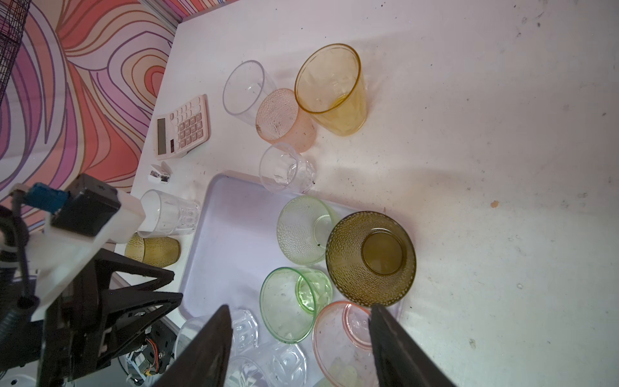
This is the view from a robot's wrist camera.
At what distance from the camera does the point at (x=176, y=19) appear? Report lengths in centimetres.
Roughly 68.1 centimetres from the viewpoint.

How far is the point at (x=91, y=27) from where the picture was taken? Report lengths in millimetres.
Its depth is about 552 millimetres.

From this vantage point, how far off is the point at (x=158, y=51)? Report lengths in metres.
It's about 0.679 metres away.

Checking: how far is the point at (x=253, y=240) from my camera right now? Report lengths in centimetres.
Maybe 37.5 centimetres.

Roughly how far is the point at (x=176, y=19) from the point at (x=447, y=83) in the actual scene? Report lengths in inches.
Straight line: 31.5 inches.

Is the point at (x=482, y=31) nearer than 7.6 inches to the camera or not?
no

